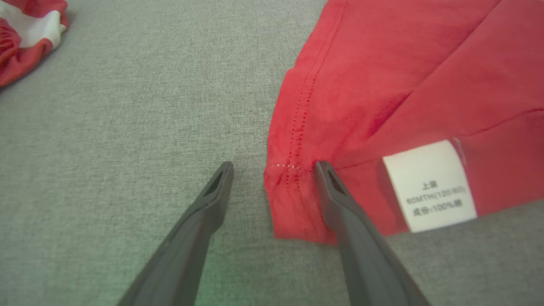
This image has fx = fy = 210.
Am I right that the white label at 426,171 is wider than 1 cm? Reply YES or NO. YES
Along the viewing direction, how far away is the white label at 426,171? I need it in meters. 0.081
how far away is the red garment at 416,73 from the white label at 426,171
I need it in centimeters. 7.5
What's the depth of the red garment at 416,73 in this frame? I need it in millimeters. 121
